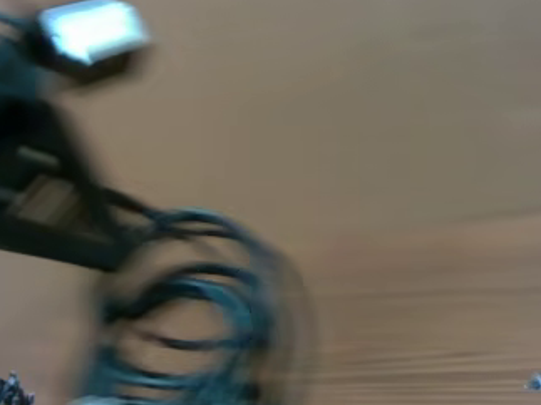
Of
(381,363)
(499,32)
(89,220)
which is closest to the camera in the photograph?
(89,220)

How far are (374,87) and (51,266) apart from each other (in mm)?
744

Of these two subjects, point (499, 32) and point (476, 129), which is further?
point (476, 129)

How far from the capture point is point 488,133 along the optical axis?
60.7cm

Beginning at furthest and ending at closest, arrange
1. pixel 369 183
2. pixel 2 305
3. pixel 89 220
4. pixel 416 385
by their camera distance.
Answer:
pixel 2 305 → pixel 369 183 → pixel 416 385 → pixel 89 220

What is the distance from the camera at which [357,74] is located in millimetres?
674

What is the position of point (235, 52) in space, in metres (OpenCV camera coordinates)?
(-0.048, -0.210, 0.771)

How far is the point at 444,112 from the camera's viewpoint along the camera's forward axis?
628 mm

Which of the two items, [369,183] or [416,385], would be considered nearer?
[416,385]

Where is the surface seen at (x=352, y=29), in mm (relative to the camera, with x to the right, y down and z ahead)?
(100, -209, 654)

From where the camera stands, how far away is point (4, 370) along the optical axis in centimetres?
82.7

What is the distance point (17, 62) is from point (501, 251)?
49.2cm

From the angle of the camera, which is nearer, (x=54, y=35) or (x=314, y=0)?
(x=54, y=35)

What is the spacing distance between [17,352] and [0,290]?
175mm

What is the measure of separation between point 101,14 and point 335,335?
1.251ft

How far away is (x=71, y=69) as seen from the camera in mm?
262

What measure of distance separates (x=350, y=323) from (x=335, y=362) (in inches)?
2.42

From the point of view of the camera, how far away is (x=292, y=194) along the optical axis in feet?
2.691

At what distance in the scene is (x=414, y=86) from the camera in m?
0.637

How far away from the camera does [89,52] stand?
26.1 cm

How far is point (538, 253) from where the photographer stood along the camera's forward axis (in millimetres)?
526

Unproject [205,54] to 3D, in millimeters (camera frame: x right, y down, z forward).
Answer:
(-93, -216, 802)

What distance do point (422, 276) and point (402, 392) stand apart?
182mm
